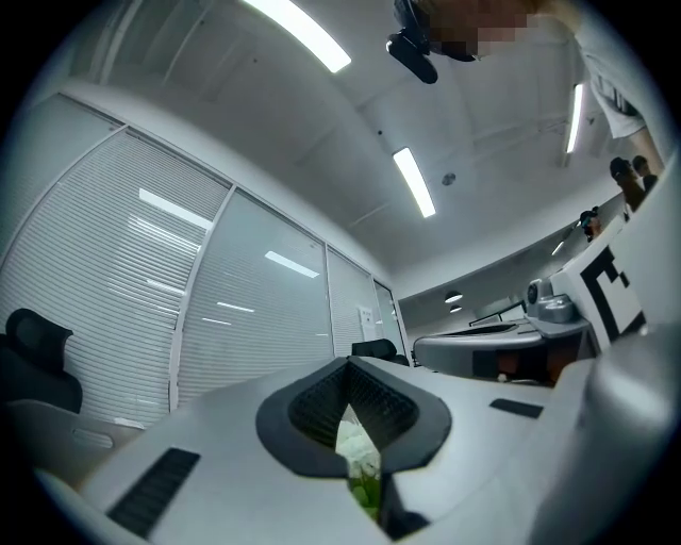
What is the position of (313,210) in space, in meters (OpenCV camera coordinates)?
(-0.377, -0.804, 1.928)

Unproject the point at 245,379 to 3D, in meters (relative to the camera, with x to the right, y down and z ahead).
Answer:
(-0.508, 0.549, 0.667)

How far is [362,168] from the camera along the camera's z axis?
2235mm

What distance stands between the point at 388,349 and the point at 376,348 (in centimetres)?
9.6

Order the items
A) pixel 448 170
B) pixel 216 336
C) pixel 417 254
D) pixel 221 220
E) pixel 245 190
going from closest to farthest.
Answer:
pixel 216 336 < pixel 221 220 < pixel 245 190 < pixel 448 170 < pixel 417 254

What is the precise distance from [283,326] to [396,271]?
9.685ft

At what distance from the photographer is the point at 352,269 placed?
83.82 inches

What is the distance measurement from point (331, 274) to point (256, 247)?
0.816 m

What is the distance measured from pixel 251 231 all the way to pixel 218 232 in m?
0.251

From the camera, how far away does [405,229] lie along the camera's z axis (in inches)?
133.16

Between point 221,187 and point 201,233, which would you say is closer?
point 201,233

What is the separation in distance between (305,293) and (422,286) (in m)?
2.554

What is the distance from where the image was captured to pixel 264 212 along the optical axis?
4.083ft

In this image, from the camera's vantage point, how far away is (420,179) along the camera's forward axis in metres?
1.648

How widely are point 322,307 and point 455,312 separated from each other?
7053mm

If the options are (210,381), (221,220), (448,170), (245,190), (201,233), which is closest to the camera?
(210,381)

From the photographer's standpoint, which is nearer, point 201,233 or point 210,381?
point 210,381

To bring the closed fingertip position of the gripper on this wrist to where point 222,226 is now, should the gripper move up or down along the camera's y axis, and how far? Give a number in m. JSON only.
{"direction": "up", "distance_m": 0.367}

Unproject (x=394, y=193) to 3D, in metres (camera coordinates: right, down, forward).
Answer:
(0.915, -1.451, 2.637)

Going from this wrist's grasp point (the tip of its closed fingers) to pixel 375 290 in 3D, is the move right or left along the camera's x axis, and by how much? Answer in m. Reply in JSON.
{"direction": "right", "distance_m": 0.483}

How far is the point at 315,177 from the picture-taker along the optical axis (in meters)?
2.262

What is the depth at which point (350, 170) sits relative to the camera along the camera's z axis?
224.7cm

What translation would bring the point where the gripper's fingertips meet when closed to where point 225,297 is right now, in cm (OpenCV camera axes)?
(-66.0, 7.8, 65.4)

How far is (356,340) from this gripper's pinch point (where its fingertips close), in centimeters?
159.0

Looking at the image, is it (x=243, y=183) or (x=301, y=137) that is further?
(x=301, y=137)

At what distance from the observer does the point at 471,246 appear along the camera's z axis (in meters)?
2.650

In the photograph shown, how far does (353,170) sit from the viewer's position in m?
2.247
